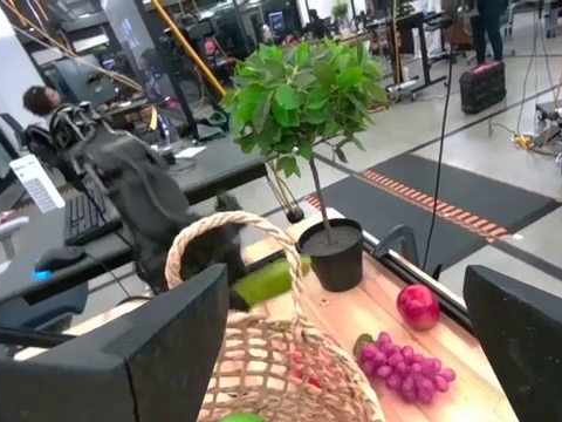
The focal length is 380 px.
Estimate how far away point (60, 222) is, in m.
1.211
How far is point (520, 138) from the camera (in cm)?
304.9
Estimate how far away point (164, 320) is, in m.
0.070
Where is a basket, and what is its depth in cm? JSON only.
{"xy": [287, 376], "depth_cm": 43.3}
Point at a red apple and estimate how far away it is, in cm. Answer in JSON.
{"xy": [417, 304], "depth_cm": 56.5}
